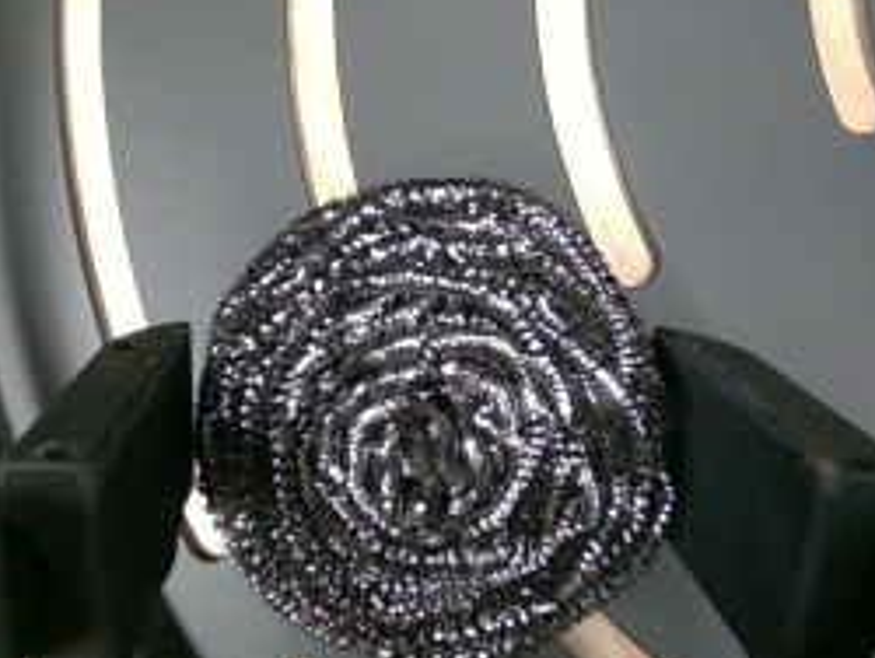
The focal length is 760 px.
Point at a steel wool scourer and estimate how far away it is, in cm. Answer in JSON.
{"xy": [432, 421], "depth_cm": 7.1}
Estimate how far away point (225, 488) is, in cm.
7.8
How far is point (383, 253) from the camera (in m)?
0.07
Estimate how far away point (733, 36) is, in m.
0.12
